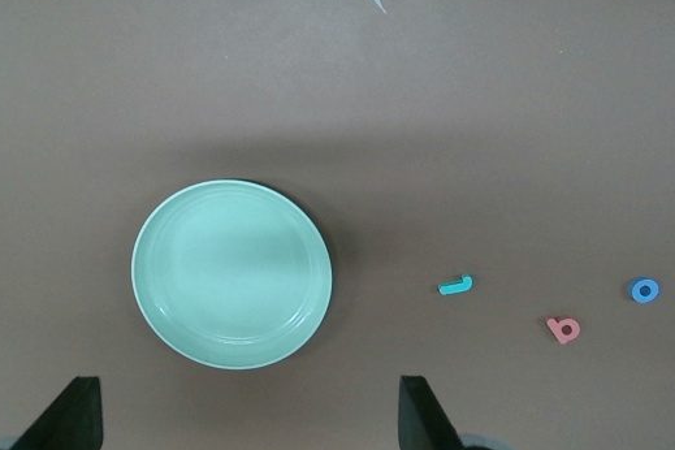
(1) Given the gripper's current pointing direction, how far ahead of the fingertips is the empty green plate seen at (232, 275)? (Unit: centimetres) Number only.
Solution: 34.9
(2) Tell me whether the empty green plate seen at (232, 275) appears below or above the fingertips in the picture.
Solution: above
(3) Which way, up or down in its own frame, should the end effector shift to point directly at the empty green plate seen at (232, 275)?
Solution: down
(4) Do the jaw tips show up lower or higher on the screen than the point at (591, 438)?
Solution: higher
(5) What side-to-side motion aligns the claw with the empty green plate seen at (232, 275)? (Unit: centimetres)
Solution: left by 4.3
